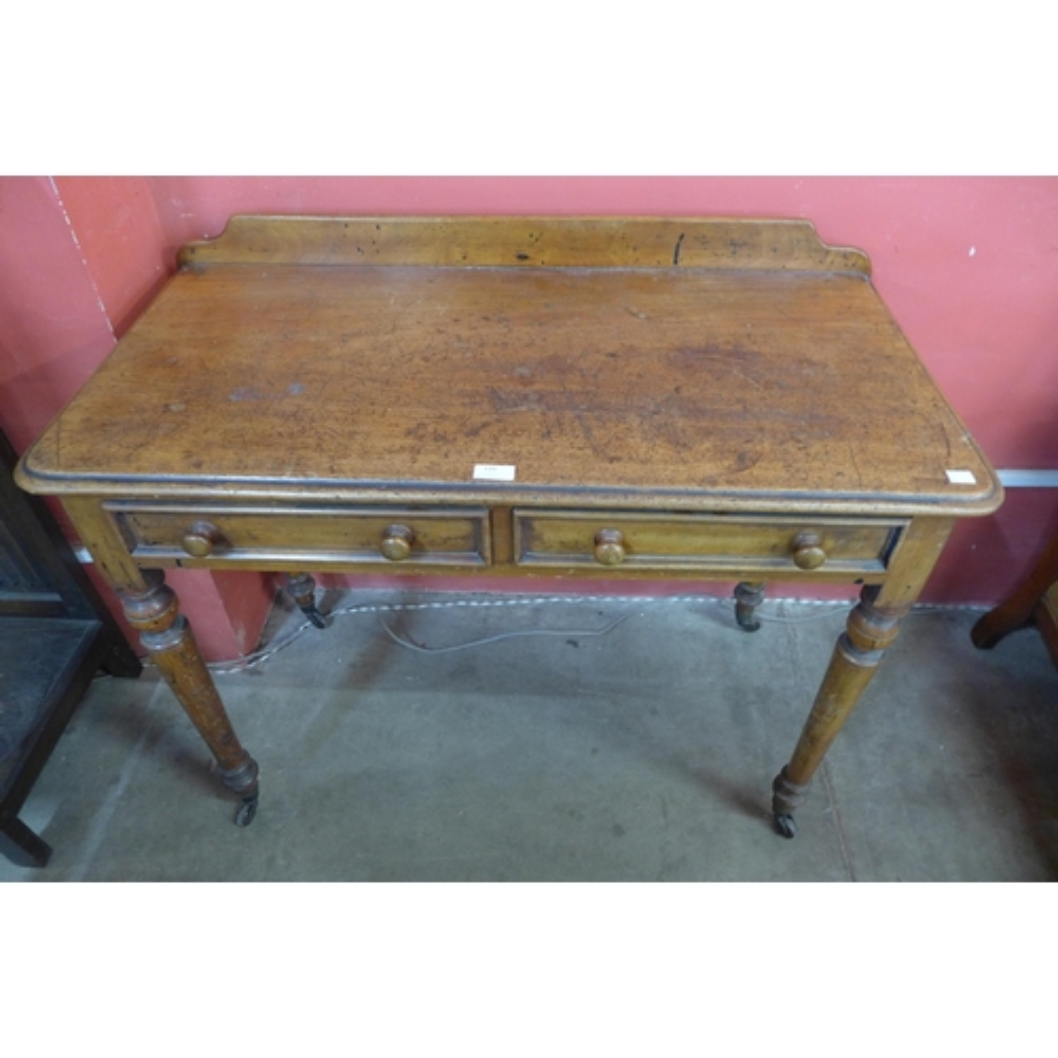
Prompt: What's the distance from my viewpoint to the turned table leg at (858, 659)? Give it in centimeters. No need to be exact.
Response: Around 129 cm.

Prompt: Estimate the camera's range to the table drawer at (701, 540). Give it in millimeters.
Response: 1178 mm.

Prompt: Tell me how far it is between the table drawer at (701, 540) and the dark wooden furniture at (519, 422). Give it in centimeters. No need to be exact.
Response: Close to 25 cm.

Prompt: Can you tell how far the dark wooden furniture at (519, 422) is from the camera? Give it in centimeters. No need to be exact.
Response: About 119 cm.

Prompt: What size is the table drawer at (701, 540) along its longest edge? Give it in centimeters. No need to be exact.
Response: Estimated 43 cm.

